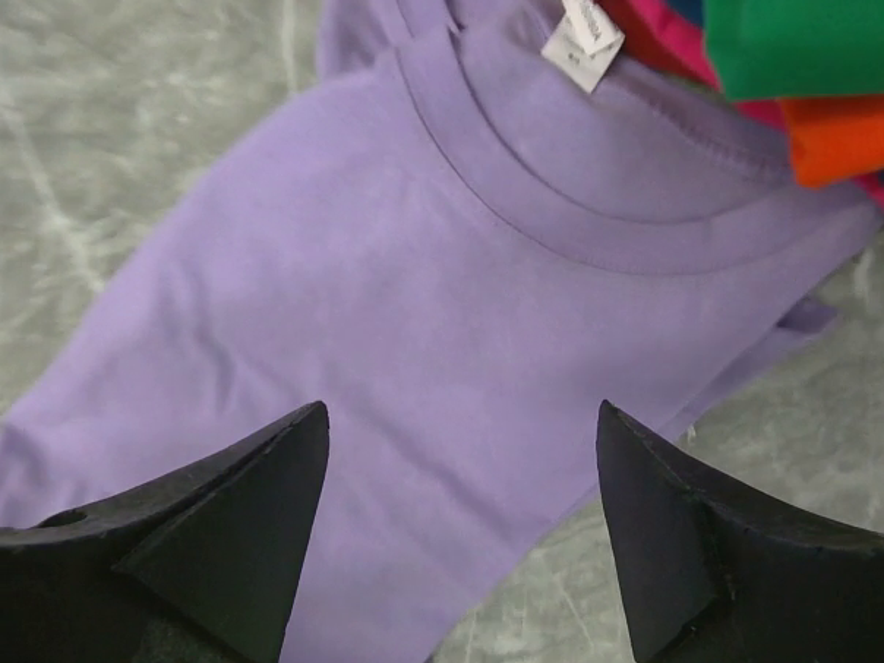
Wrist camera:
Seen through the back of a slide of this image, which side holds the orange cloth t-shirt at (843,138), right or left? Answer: Left.
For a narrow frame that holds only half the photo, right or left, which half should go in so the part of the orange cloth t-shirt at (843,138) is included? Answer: Right.
